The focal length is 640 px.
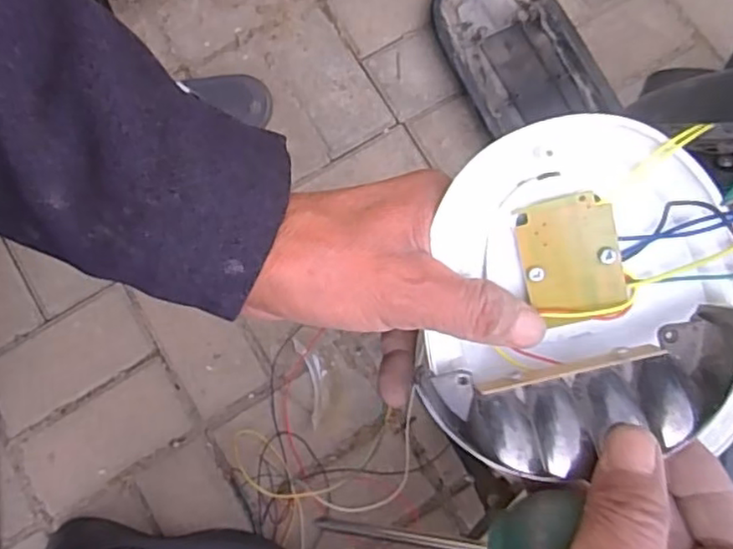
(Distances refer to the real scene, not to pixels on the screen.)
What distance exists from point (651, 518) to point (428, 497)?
22.50 inches

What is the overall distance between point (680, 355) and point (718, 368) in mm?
12

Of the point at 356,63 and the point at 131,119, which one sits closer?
the point at 131,119

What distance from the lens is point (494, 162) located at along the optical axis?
24.0cm

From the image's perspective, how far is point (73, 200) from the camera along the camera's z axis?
0.222 m

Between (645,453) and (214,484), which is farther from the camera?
(214,484)

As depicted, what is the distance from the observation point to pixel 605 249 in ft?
0.829

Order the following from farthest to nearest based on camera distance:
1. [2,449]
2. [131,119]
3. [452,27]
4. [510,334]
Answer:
[452,27], [2,449], [510,334], [131,119]

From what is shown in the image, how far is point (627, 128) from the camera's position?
0.232 meters

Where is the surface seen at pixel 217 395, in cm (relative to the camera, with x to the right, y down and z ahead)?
(-18.0, 14.1, 74.5)

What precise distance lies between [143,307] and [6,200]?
0.533 metres

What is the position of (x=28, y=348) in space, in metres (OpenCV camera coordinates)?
(-0.405, 0.088, 0.721)

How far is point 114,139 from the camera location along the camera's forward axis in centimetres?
21.2

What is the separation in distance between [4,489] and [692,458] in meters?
0.725

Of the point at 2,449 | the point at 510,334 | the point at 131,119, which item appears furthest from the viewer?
the point at 2,449

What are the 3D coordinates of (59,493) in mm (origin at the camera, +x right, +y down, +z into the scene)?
(-357, 252, 716)

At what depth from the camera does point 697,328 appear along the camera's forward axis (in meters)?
0.256

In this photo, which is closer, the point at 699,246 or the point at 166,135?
the point at 166,135

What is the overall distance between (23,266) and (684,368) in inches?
28.24

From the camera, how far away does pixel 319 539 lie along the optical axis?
2.459 ft

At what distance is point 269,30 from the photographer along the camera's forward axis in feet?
2.638

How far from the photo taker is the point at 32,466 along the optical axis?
714 mm

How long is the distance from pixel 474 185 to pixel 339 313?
7.0cm
